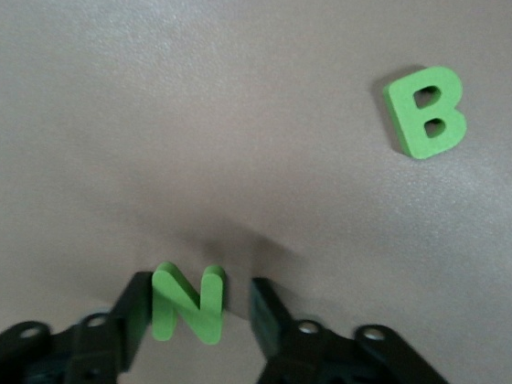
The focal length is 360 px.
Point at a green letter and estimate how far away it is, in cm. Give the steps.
Position in the image: (410, 118)
Endpoints: (416, 73), (443, 150)
Size in the image = √((443 − 416)² + (150 − 73)²) = 82 px
Physical size ≈ 3.0 cm
Depth = focal length × physical size ÷ size in the image = 360 × 3.0 ÷ 82 = 13.2 cm
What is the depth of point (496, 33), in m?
0.130
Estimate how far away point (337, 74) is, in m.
0.135
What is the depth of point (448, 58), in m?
0.132
